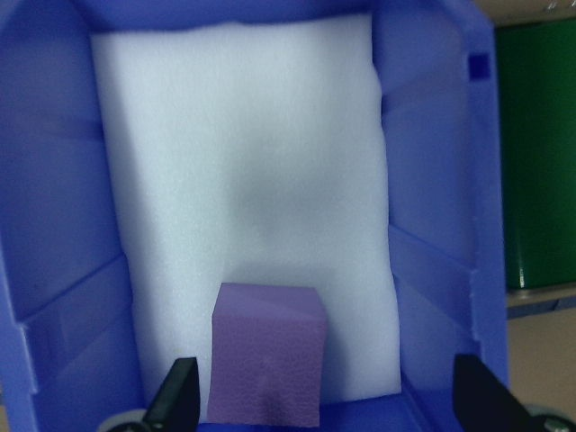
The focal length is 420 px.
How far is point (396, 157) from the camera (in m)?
0.24
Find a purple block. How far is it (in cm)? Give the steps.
Position in the image: (265, 366)
Opposite edges: (212, 352), (322, 358)
Apparent size = sqrt((322 - 212)^2 + (358 - 352)^2) = 110 px
Real size ≈ 5.7 cm
Depth = focal length * real size / apparent size = 420 * 5.7 / 110 = 21.8 cm
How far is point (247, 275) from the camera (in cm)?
26.7
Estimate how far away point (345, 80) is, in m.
0.26
